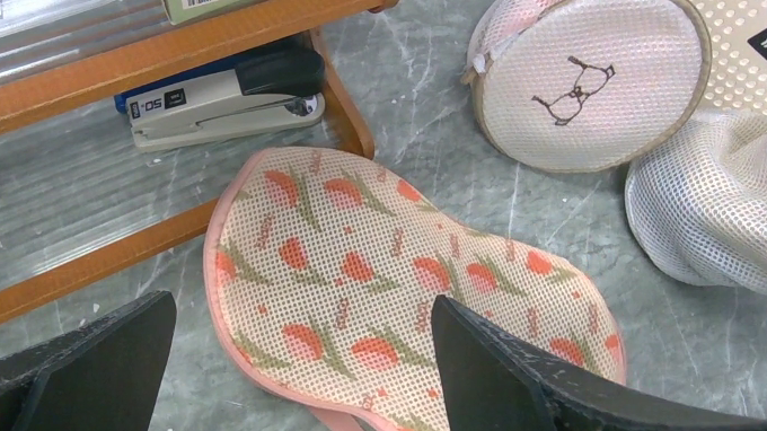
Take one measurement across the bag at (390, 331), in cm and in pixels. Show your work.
True size ≈ 18.2 cm
Edge pixels: (321, 422), (469, 228)
Size in the image = sqrt((469 - 321)^2 + (422 - 228)^2) = 244 px
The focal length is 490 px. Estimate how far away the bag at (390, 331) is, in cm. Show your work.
Depth = focal length * true size / size in the image = 490 * 18.2 / 244 = 36.5 cm
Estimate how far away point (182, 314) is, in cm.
35.9
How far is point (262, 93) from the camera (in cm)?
35.5
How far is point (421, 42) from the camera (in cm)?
46.4
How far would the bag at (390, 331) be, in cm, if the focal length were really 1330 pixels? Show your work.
Depth = focal length * true size / size in the image = 1330 * 18.2 / 244 = 99.2 cm
